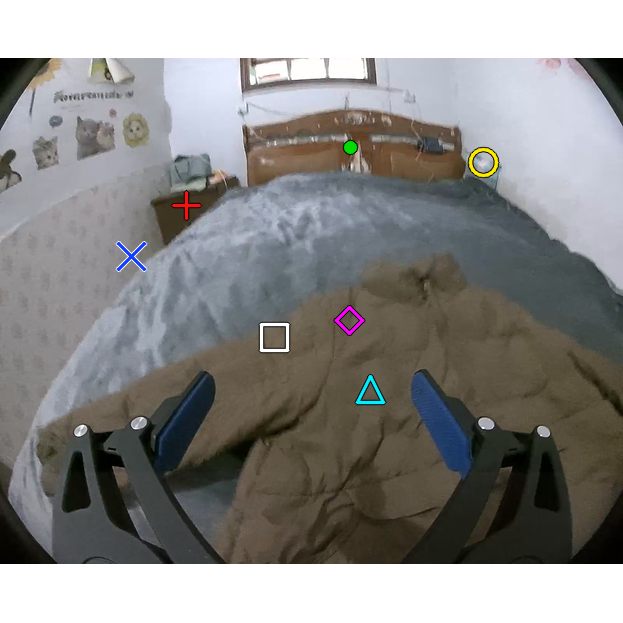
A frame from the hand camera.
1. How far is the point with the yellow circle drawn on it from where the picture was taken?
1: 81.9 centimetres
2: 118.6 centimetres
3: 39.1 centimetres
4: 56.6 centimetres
2: 118.6 centimetres
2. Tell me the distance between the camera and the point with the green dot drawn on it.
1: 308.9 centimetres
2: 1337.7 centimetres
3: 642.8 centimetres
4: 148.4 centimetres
4: 148.4 centimetres
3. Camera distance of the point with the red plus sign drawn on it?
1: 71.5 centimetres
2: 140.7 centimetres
2: 140.7 centimetres
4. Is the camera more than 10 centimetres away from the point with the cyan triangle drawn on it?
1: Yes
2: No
1: Yes
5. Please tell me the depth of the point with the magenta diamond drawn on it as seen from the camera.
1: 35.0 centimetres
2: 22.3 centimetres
1: 35.0 centimetres
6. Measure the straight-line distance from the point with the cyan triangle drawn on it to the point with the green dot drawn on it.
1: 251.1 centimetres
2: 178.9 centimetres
2: 178.9 centimetres
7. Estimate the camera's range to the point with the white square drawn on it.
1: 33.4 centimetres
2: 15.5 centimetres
1: 33.4 centimetres
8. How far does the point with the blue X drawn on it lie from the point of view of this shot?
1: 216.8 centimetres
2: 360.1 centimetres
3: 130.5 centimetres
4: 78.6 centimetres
3: 130.5 centimetres
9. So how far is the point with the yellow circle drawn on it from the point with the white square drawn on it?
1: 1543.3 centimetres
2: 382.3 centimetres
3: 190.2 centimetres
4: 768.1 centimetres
3: 190.2 centimetres
